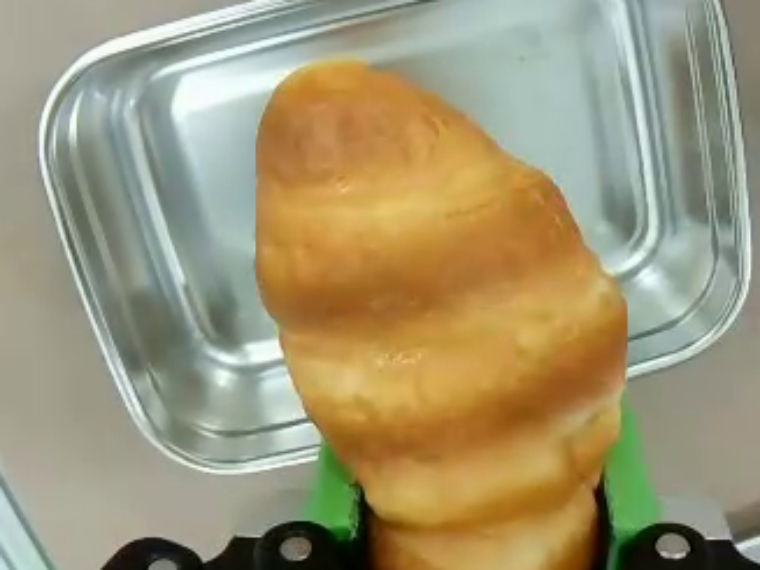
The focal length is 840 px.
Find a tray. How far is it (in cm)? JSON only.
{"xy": [579, 45], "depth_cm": 26.7}
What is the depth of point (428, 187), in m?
0.108
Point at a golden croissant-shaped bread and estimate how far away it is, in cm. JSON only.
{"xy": [440, 301], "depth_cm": 10.8}
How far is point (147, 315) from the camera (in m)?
0.242
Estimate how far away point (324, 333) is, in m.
0.107
